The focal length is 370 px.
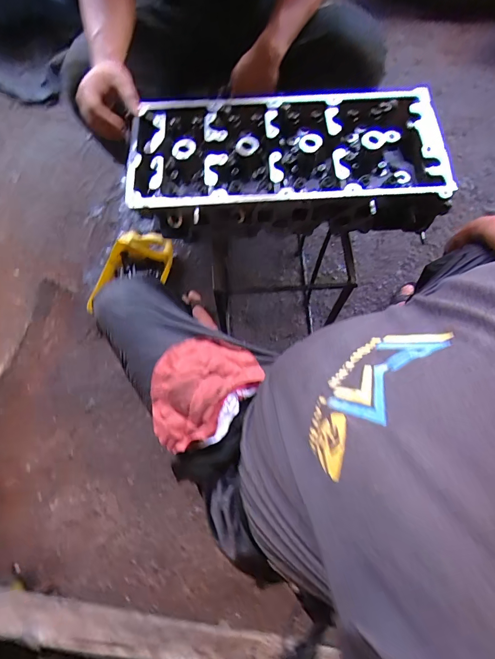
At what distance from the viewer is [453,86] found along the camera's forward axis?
1.525 metres

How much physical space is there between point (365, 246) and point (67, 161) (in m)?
1.055

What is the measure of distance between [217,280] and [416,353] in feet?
1.601

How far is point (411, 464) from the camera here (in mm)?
176

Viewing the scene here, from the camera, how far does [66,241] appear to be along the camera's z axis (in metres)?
1.169

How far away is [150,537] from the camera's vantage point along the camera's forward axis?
0.883m

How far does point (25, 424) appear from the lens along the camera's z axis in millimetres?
967

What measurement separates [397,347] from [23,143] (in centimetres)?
148.0

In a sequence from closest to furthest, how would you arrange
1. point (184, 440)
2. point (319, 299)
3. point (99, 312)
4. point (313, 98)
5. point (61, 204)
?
1. point (184, 440)
2. point (99, 312)
3. point (313, 98)
4. point (319, 299)
5. point (61, 204)

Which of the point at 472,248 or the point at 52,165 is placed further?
the point at 52,165

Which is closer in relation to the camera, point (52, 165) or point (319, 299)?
point (319, 299)

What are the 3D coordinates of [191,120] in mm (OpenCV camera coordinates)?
(-99, -368, 650)

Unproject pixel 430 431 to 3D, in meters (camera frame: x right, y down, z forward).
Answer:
(0.089, 0.050, 0.180)

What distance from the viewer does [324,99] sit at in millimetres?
652

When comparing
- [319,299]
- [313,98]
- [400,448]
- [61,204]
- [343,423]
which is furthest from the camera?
[61,204]

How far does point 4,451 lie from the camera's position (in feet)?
3.029

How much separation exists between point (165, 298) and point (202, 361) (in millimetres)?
139

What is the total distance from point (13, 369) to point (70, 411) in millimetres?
195

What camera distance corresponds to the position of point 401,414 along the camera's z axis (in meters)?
0.201

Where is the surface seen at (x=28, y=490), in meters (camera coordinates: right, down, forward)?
(-0.542, 0.398, 0.913)

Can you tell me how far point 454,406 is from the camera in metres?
0.181

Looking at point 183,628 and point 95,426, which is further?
point 95,426

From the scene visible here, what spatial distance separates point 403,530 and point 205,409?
14.66 inches
